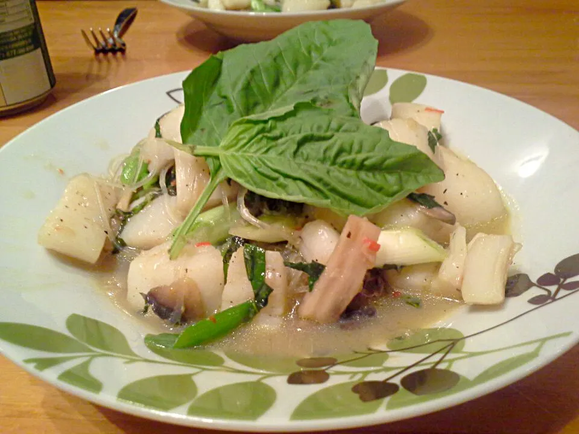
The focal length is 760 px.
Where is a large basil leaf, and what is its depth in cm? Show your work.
Pixel: (322, 161)
Edge pixels: (197, 148), (443, 177)
Span in pixels = sqrt((443 - 197)**2 + (177 - 148)**2) = 248 px
True span ~ 9.7 cm
Depth = focal length * true span / span in pixels = 760 * 9.7 / 248 = 29.7 cm
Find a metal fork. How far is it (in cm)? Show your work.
Pixel: (112, 35)
Edge pixels: (93, 49), (136, 14)
Span in pixels = sqrt((136 - 93)**2 + (49 - 14)**2) = 55 px
True span ~ 4.4 cm
Depth = focal length * true span / span in pixels = 760 * 4.4 / 55 = 60.8 cm
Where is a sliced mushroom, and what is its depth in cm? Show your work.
Pixel: (177, 301)
Edge pixels: (143, 296), (202, 304)
Span in pixels = sqrt((202 - 143)**2 + (304 - 296)**2) = 60 px
True span ~ 2.4 cm
Depth = focal length * true span / span in pixels = 760 * 2.4 / 60 = 30.4 cm
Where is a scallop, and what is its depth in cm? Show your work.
Pixel: (175, 272)
Edge pixels: (128, 274), (222, 273)
Span in pixels = sqrt((222 - 128)**2 + (274 - 273)**2) = 94 px
True span ~ 3.9 cm
Depth = focal length * true span / span in pixels = 760 * 3.9 / 94 = 31.5 cm
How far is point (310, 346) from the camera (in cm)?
29.7
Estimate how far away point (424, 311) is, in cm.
31.4
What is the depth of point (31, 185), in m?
0.350
